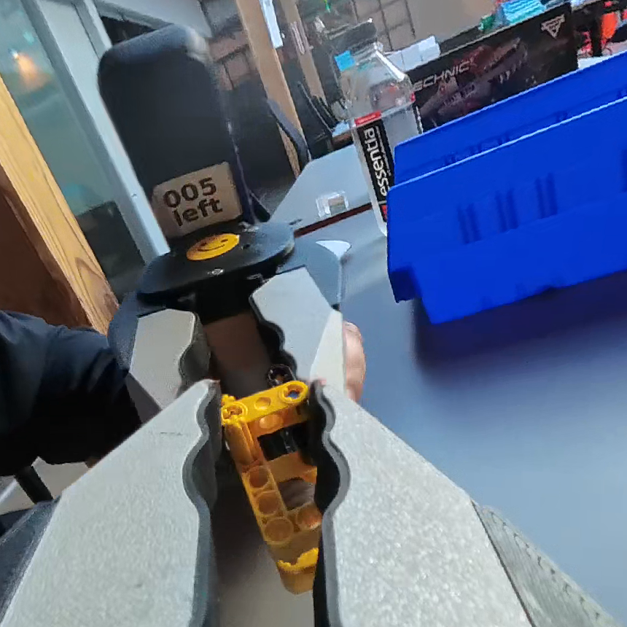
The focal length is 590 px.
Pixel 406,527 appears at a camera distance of 3.4 in.
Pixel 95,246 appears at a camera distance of 186.2 in.
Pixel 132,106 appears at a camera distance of 9.8 in.
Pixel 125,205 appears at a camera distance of 190.5 in.
